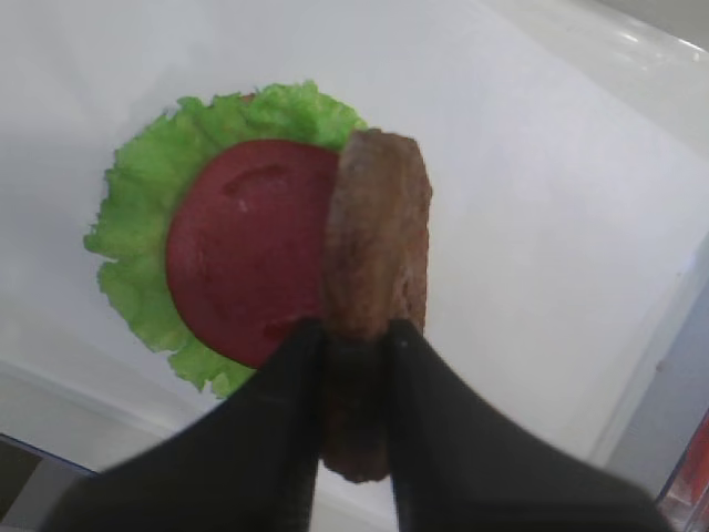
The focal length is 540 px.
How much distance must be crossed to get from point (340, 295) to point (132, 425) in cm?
17.1

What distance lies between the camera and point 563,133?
21.3 cm

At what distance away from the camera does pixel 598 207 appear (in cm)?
21.7

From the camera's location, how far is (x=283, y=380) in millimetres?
88

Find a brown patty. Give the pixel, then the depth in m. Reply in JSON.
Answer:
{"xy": [378, 243], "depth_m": 0.106}

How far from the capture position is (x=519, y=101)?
0.211 m

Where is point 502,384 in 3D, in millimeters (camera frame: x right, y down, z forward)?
(61, 57, 229)

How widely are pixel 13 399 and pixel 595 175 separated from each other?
0.257 meters

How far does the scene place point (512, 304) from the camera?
0.223 metres

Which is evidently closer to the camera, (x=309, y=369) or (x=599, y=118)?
(x=309, y=369)

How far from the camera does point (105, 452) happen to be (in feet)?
0.752

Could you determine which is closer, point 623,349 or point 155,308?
point 155,308

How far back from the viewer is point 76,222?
0.723 ft

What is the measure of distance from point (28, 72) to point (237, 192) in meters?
0.103

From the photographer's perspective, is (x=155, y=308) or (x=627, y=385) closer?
(x=155, y=308)

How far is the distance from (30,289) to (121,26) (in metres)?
0.113

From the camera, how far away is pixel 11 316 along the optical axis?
227mm

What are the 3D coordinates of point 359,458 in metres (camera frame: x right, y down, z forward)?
(0.000, 0.045, 0.117)
